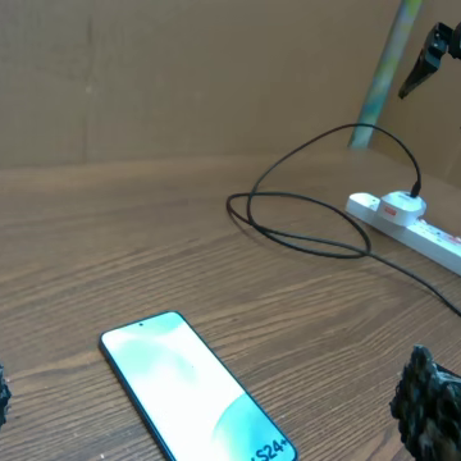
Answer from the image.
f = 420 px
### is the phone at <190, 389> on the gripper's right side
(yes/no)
No.

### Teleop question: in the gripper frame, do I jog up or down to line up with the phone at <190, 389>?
Down.

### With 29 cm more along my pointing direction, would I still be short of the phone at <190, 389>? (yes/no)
No.

